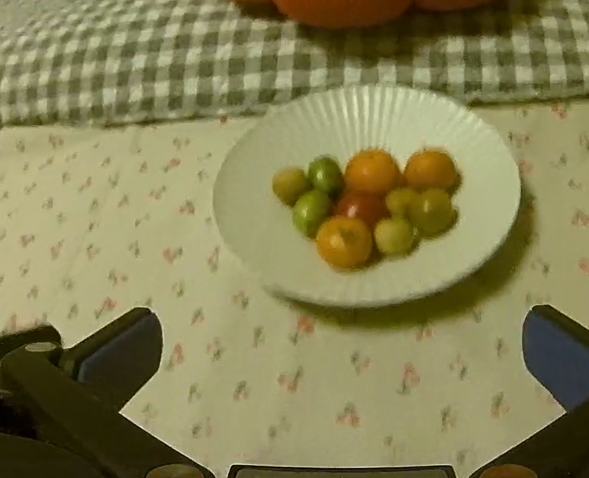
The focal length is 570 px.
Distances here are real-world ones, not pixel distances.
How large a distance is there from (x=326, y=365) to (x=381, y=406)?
0.144 ft

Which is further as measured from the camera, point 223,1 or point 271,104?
point 223,1

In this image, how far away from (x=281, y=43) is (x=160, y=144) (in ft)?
0.489

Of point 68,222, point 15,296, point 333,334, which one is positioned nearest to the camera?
point 333,334

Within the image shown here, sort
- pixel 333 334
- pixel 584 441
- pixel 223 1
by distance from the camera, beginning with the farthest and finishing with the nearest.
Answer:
1. pixel 223 1
2. pixel 333 334
3. pixel 584 441

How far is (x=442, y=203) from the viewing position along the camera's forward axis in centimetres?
36.4

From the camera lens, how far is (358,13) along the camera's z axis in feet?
1.496

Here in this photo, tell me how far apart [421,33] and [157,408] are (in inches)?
15.21

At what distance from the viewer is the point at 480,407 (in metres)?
0.302

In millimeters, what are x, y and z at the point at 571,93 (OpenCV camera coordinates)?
(235, -120, 430)

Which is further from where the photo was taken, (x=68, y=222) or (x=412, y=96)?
(x=68, y=222)

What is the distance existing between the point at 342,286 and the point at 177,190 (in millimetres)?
201

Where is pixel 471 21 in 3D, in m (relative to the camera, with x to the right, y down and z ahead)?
(0.163, -0.200, 0.482)

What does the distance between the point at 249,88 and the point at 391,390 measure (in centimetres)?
31.0

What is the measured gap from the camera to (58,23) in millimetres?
616

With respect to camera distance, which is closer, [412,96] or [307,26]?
[412,96]

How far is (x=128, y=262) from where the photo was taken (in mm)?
436

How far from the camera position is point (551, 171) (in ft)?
1.352

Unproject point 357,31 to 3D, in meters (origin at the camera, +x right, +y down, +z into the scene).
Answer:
(0.057, -0.192, 0.501)

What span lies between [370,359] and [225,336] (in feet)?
0.316

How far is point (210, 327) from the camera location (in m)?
0.378

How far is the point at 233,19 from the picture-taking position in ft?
1.765

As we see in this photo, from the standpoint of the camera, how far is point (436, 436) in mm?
298
